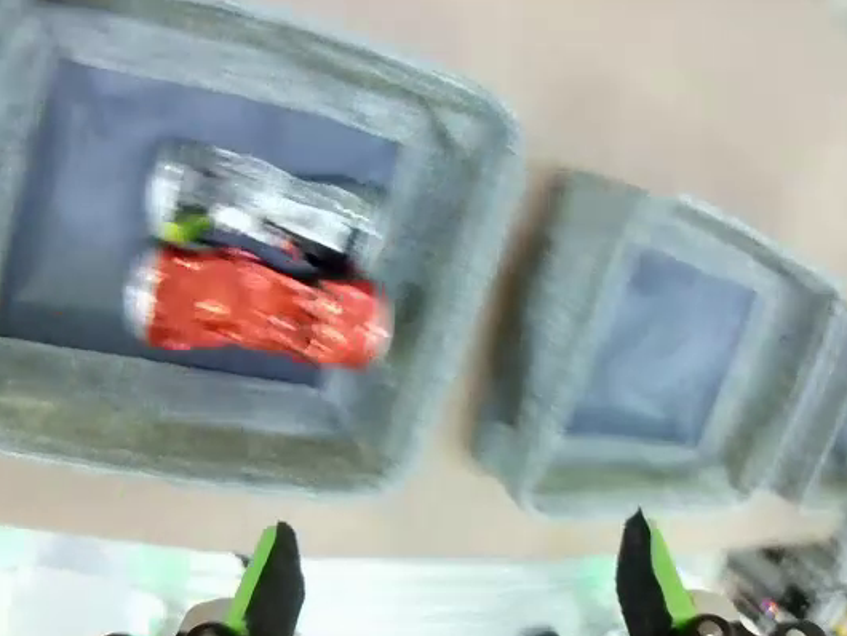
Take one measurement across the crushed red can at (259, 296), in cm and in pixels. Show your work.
Real size ≈ 4.3 cm
Edges: (255, 348), (263, 264)
Apparent size = sqrt((263 - 255)^2 + (348 - 264)^2) = 84 px
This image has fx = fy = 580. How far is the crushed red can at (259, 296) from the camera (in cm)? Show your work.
Depth = focal length * real size / apparent size = 580 * 4.3 / 84 = 29.7 cm
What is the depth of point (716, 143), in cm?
39.3
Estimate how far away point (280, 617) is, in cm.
11.7
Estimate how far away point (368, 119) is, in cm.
30.0
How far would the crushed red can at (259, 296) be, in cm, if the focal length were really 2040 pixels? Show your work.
Depth = focal length * real size / apparent size = 2040 * 4.3 / 84 = 104.4 cm
